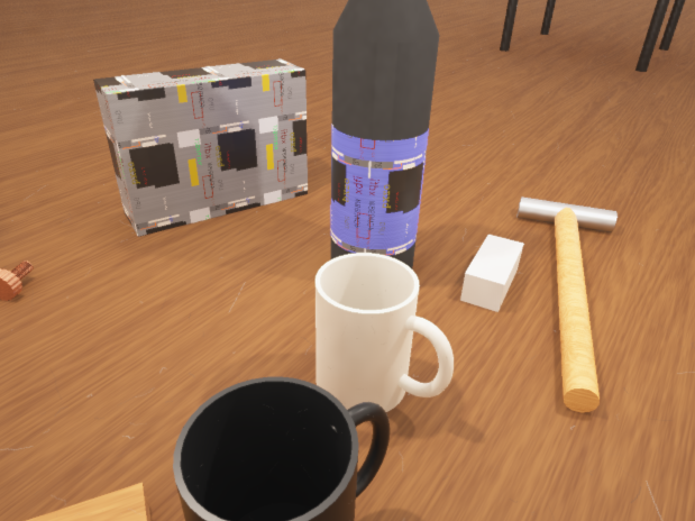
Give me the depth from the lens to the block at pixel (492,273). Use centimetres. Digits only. 49.0
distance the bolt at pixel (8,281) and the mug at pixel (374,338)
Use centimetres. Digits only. 35.6
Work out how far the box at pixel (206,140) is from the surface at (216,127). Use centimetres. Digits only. 1.9
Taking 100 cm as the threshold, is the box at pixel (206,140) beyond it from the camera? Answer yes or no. No
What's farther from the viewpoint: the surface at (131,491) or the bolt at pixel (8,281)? bolt at pixel (8,281)
